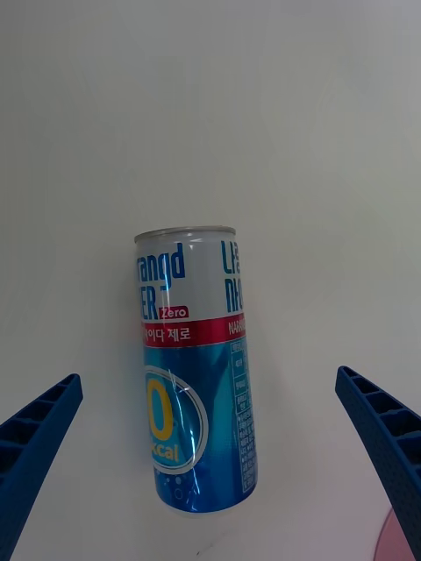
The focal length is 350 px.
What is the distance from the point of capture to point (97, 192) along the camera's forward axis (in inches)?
7.45

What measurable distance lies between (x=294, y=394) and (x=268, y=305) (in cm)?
6.3

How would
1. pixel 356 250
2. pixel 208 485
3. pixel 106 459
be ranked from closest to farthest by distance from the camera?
pixel 208 485 < pixel 106 459 < pixel 356 250

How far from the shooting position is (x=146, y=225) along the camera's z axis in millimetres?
198

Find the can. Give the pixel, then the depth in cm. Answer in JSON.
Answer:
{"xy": [197, 368], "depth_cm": 15.4}

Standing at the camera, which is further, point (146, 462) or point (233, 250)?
point (146, 462)

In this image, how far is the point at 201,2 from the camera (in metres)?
0.22

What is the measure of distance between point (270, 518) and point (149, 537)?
79 millimetres

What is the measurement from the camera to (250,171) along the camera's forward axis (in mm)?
225

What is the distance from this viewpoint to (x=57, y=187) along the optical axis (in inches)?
7.15

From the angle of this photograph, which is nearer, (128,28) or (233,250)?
(233,250)

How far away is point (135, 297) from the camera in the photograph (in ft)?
0.64

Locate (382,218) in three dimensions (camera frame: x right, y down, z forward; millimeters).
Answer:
(137, -50, 267)

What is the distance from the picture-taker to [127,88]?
0.647 feet

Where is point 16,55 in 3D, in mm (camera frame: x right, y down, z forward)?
(-99, -118, 177)

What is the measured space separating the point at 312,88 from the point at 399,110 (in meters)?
0.09

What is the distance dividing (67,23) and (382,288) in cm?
26.9

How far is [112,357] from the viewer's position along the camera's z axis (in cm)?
18.8
